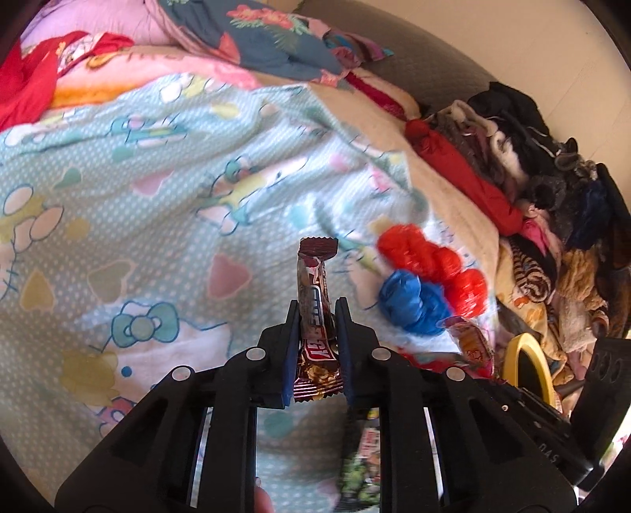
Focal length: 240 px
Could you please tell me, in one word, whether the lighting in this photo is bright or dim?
Dim
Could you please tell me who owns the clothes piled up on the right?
I'm afraid the photo can't tell me who owns them.
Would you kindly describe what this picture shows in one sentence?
A black gripper holds a wrapped snack bar above a bed with a light blue patterned cover, with red and blue bundles nearby and a pile of clothes on the right.
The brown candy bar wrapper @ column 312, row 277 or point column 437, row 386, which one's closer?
Point column 437, row 386
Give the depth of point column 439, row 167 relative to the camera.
63.6 centimeters
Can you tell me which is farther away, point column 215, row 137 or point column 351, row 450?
Point column 215, row 137
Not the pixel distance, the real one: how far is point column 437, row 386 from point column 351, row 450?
7.9 centimeters
